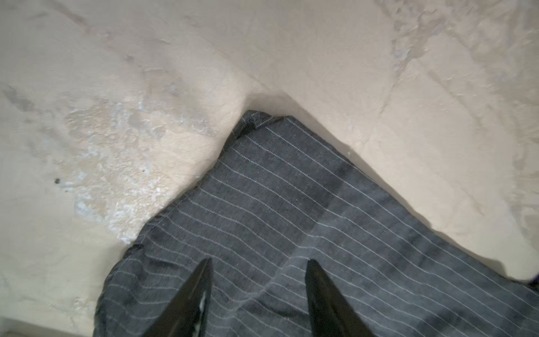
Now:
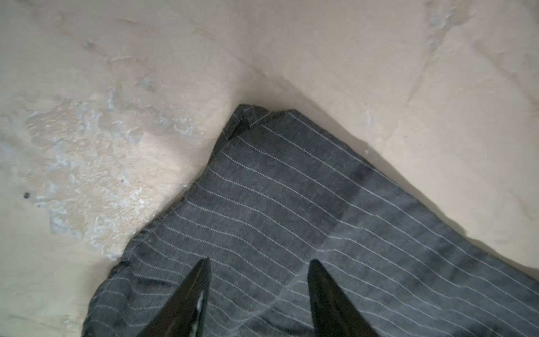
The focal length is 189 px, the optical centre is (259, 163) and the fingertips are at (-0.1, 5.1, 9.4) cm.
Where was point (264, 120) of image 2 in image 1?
[267, 123]
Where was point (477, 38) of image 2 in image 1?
[431, 68]
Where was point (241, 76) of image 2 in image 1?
[250, 88]
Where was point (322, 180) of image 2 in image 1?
[312, 175]
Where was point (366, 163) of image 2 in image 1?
[348, 162]
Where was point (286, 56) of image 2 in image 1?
[285, 74]
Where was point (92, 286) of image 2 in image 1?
[105, 268]
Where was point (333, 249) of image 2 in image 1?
[321, 236]
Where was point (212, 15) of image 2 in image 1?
[229, 40]
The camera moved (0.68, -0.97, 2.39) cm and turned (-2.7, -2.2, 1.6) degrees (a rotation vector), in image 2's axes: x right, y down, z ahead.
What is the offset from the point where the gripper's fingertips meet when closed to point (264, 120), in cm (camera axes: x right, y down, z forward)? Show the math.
Same point in image 1: (267, 123)
Lens distortion: small
Without the rotation = (267, 123) rotated by (2.7, 2.2, -1.6) degrees = (273, 113)
Parallax in x = 273 - 264 = 9 px, too small to triangulate
Depth by eye ≈ 10.8 cm
Right of the camera ≈ 0.3 cm
Down from the camera ≈ -2.3 cm
From the fingertips = (right, down, depth) - fingertips = (0.3, -2.3, 10.8) - (-0.1, 5.1, 9.4) = (0.4, -7.4, 1.4) cm
Between the fingers? no
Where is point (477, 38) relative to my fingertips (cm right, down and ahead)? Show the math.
Same point in image 1: (431, 68)
Lens distortion: small
Without the rotation = (431, 68) rotated by (2.7, 2.2, -1.6) degrees = (447, 47)
Parallax in x = 447 - 477 = -30 px
Pixels from centre = 447 - 259 = 188 px
Depth = (focal length · move right - pixels from centre · move ahead) / parallax = (189 · 0.68 - 188 · 2.39) / (-30) = (128.52 - 449.32) / (-30) = -320.8 / (-30) = 10.7 cm
Right of the camera ≈ 12.4 cm
Down from the camera ≈ -6.6 cm
From the fingertips = (right, down, depth) - fingertips = (12.4, -6.6, 10.7) - (-0.1, 5.1, 9.4) = (12.5, -11.7, 1.3) cm
Between the fingers? no
